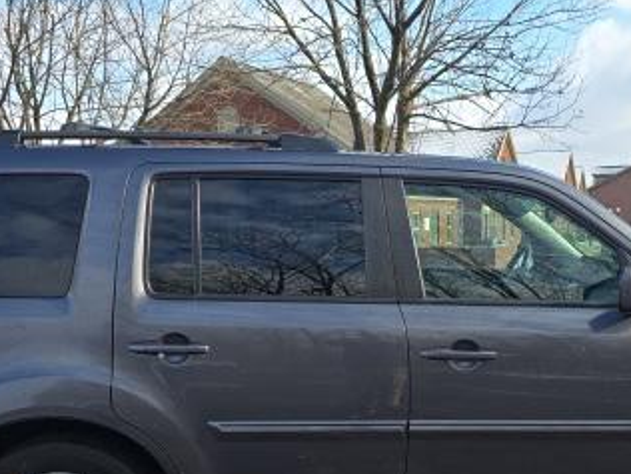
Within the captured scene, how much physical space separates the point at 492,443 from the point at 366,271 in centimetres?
82

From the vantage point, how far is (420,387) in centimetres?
329

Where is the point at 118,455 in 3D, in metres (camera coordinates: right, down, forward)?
(-0.75, 0.84, 3.41)

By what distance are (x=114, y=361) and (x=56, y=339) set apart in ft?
0.76

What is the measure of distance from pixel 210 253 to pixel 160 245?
192 mm

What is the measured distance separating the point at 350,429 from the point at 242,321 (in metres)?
0.58

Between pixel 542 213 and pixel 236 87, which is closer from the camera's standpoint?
pixel 542 213

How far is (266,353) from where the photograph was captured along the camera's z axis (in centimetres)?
330

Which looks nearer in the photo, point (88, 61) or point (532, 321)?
point (532, 321)

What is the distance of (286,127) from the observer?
24.3 meters

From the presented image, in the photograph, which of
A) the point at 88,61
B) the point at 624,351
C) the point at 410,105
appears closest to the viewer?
the point at 624,351

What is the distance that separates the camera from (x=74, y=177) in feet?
11.7

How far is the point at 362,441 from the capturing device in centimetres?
331

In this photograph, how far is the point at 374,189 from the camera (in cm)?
351

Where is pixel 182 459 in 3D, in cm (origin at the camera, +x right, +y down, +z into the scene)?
(-50, 84, 333)

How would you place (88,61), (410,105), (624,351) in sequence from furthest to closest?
(88,61), (410,105), (624,351)

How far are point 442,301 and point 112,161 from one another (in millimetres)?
1406

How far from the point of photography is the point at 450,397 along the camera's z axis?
10.8ft

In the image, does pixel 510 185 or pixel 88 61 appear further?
pixel 88 61

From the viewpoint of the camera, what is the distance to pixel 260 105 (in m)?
22.0

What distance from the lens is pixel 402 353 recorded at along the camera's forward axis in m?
3.29

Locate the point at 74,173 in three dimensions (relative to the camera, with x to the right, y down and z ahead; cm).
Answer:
(-93, -24, 357)

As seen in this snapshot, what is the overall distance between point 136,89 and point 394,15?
6632mm
